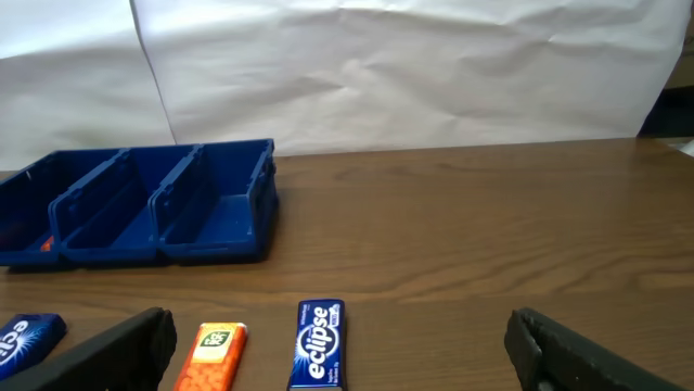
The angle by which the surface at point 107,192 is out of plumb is 2 degrees.
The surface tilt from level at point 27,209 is 85 degrees.
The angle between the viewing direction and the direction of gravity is 60 degrees.
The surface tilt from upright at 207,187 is 4 degrees.
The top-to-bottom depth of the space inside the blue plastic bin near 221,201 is 78 millimeters.
